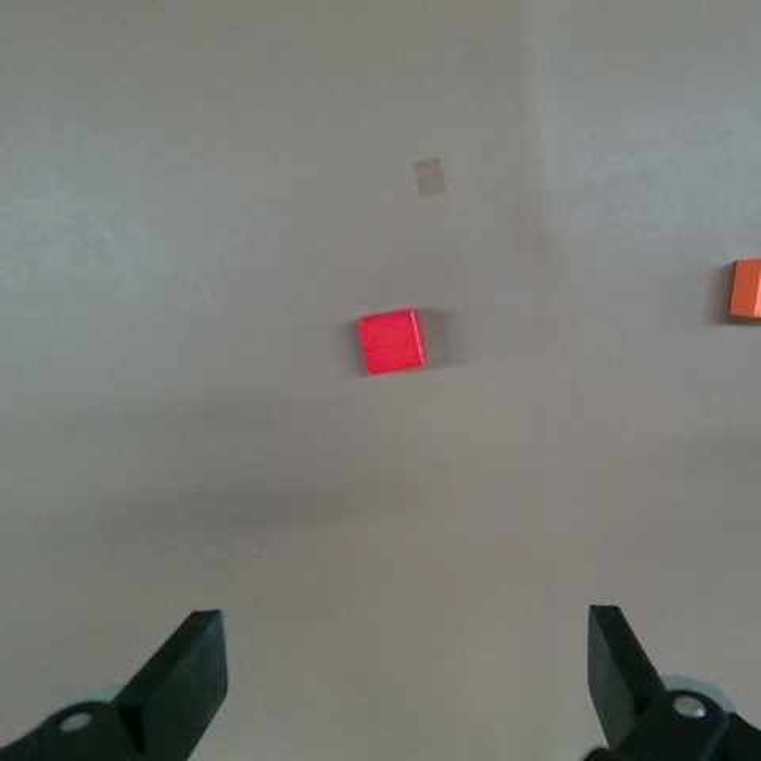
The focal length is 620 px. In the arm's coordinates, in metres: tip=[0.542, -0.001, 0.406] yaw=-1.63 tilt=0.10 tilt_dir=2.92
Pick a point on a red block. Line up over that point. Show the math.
Red block: pixel (392, 333)
Going straight down, the gripper lands at: (445, 371)
Error right in the image ~ -0.043 m
Error up in the image ~ 0.040 m
Image right, in the arm's axes = (cos(yaw), sin(yaw)) = (cos(-1.63), sin(-1.63)) = (-0.059, -0.998)
Image up, in the arm's axes = (-sin(yaw), cos(yaw)) = (0.998, -0.059)
Move = error right * image right + error up * image up = -0.043 * (-0.059, -0.998) + 0.040 * (0.998, -0.059) = (0.042, 0.041) m
New position = tip + move = (0.542, -0.001) + (0.042, 0.041) = (0.584, 0.040) m
Distance to move = sqrt(0.042**2 + 0.041**2) = 0.059 m
Lined up to begin with (within 0.02 m)? 0.059 >= 0.02, so no
